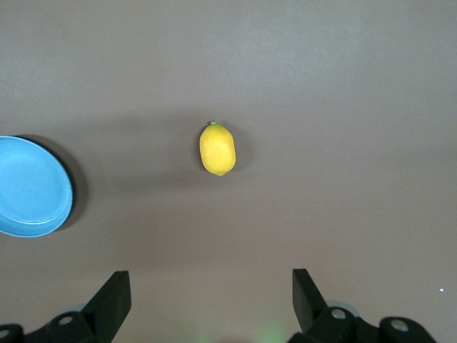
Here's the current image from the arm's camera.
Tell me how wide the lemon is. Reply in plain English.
I'd put it at 5.8 centimeters.
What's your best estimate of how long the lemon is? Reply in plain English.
9.5 centimeters.
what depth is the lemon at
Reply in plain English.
Close to 45.7 centimeters.
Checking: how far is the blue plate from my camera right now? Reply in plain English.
Roughly 51.9 centimeters from the viewpoint.
